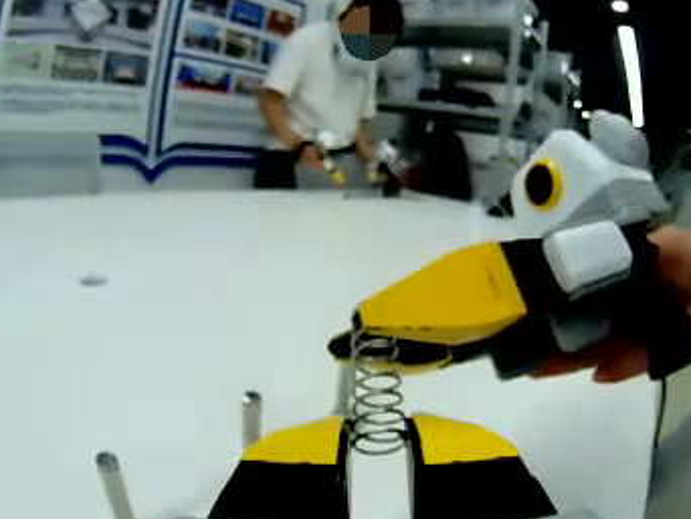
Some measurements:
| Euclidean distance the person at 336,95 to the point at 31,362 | 1.53 meters |
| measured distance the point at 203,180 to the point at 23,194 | 1.70 meters |
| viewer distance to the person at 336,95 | 1.61 meters |
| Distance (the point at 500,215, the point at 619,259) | 1.51 meters |
